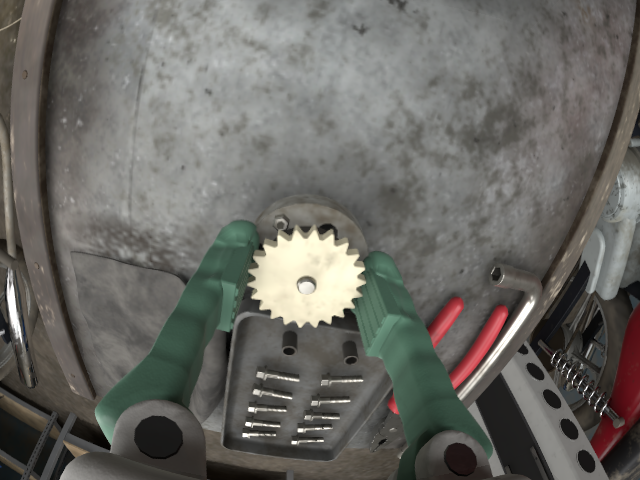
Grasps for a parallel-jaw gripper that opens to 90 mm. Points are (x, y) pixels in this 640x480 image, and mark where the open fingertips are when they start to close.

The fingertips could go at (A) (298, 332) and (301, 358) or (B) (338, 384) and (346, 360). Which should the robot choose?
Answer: B

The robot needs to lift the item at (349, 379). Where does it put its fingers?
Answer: [[339, 384], [351, 361]]

